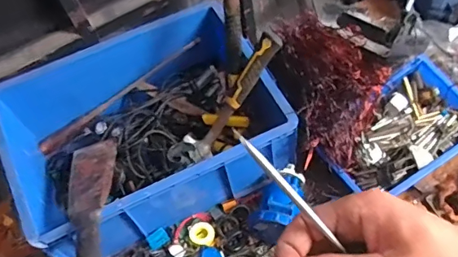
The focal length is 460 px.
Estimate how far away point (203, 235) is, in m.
0.869
